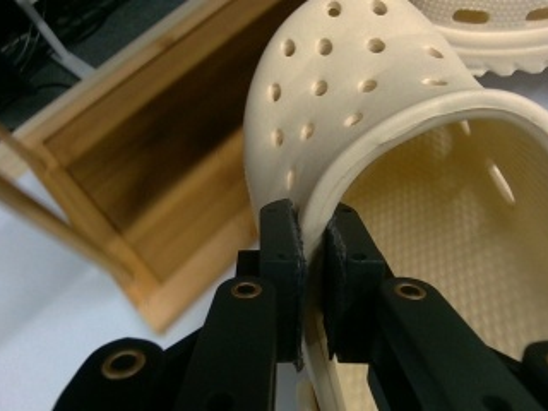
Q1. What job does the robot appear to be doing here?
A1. Picking up or placing a shoe

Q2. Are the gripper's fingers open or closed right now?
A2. Closed on an object's rim

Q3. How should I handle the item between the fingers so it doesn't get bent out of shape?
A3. Hold its rim gently but firmly, without squeezing too hard.

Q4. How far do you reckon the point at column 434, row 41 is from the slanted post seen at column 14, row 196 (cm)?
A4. 17.5 cm.

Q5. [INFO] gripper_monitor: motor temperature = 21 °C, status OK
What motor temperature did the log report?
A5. The log reported a motor temperature of 21 °C.

